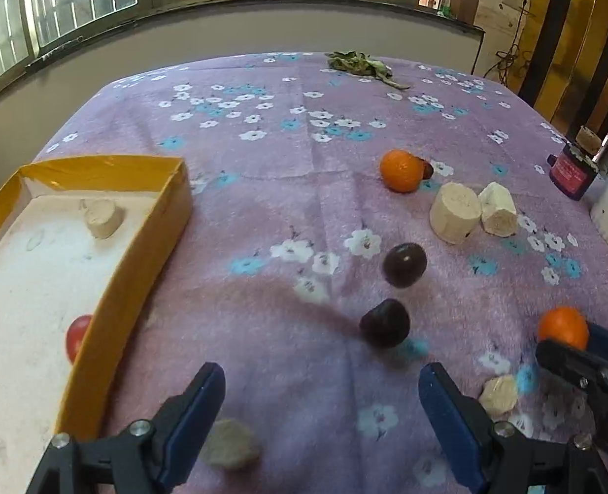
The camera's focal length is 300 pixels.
What's the straight distance from the point at (81, 382) over to the point at (158, 118) (mm)? Return JSON. Answer: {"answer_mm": 325}
What's the camera's distance to the point at (413, 313) (mm)? Return JSON. Answer: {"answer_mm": 165}
Depth reading at the point at (265, 295) (mm)? Return JSON. Answer: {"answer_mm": 170}
